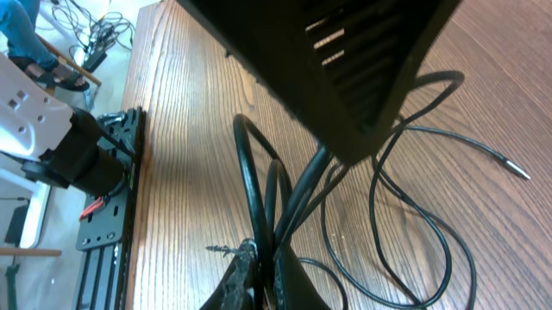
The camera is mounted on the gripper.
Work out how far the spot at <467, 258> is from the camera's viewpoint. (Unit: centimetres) 29.7
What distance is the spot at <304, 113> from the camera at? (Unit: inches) 2.4
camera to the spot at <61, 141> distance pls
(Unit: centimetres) 30.1
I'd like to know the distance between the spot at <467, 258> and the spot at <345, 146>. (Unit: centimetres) 31.0
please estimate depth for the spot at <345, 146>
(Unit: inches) 3.1
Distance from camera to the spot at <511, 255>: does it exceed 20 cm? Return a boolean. True
